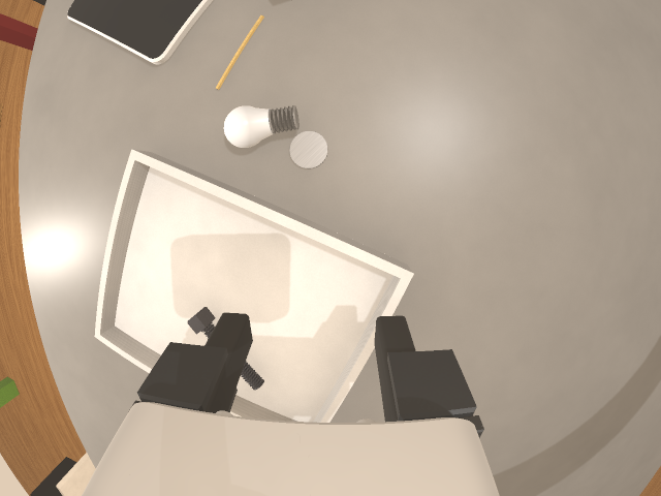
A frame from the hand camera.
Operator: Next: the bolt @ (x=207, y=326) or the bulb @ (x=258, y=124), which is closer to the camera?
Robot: The bulb.
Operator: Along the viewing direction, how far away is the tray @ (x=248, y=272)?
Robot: About 183 mm.
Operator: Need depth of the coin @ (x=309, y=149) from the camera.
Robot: About 169 mm.
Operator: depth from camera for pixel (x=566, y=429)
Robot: About 197 mm.
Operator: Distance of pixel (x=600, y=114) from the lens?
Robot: About 152 mm.
